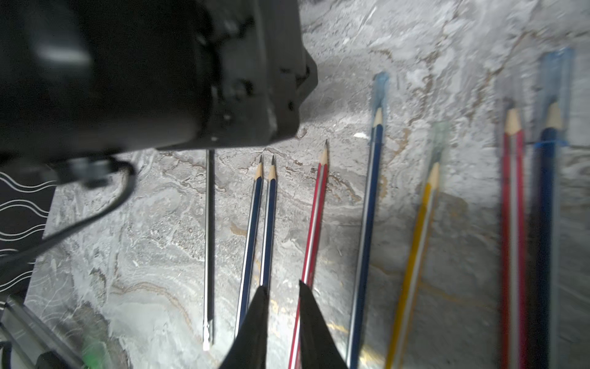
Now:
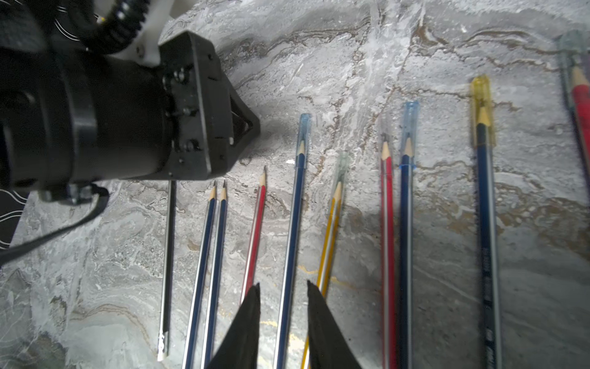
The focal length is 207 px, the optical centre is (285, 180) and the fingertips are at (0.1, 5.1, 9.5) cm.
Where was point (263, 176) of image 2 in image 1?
[324, 152]
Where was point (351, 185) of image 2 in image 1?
[450, 168]
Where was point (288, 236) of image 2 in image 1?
[360, 227]
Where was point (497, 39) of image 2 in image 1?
out of view
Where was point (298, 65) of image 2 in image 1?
[369, 9]
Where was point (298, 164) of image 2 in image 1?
[375, 138]
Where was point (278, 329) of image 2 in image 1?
[349, 336]
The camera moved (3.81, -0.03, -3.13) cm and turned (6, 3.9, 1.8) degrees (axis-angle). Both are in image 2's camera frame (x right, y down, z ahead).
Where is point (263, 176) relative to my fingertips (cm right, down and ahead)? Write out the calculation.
Match in image 1: (324, 152)
Lens distortion: small
Corrected for the turn = (324, 152) rotated by (-6, -3.9, -1.8) degrees = (309, 173)
Shift in x = 309 − 263 = 46 px
Pixels from centre = 309 − 285 = 24 px
Depth = (focal length × move right − pixels from centre × move ahead) / shift = (207 × 3.81 − 24 × (-3.13)) / 46 = (788.67 − (-75.12)) / 46 = 863.79 / 46 = 18.8 cm
Right of the camera = (x − centre x) × depth / focal length = (263 − 285) × 18.8 / 207 = -2.0 cm
Down from the camera = (y − centre y) × depth / focal length = (176 − 180) × 18.8 / 207 = -0.4 cm
From the fingertips = (right, down, depth) − fingertips = (-2.0, -0.4, 18.8) − (0.1, 5.1, 9.5) = (-2.1, -5.5, 9.3) cm
Would closing now pinch that exact spot? no
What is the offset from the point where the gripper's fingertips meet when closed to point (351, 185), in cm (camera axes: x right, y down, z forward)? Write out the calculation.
Match in image 1: (450, 168)
Lens distortion: small
Corrected for the turn = (450, 168) rotated by (-6, -3.9, -1.8) degrees = (428, 185)
Shift in x = 428 − 351 = 77 px
Pixels from centre = 428 − 285 = 143 px
Depth = (focal length × move right − pixels from centre × move ahead) / shift = (207 × 3.81 − 143 × (-3.13)) / 77 = (788.67 − (-447.59)) / 77 = 1236.26 / 77 = 16.1 cm
Right of the camera = (x − centre x) × depth / focal length = (351 − 285) × 16.1 / 207 = 5.1 cm
Down from the camera = (y − centre y) × depth / focal length = (185 − 180) × 16.1 / 207 = 0.4 cm
From the fingertips = (right, down, depth) − fingertips = (5.1, 0.4, 16.1) − (0.1, 5.1, 9.5) = (5.0, -4.7, 6.6) cm
Would closing now pinch that exact spot? no
